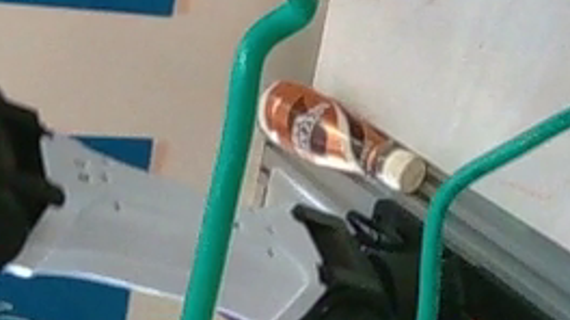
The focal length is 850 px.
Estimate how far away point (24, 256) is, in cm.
42.0
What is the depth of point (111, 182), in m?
0.456
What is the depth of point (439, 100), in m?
0.634
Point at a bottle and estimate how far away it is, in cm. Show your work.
Location: (309, 124)
Opposite edges: (328, 166), (353, 116)
Size in pixels = √((353 − 328)² + (166 − 116)²) = 56 px
Physical size ≈ 4.7 cm
Distance from the camera = focal length × physical size ÷ size in pixels = 850 × 4.7 ÷ 56 = 71.3 cm
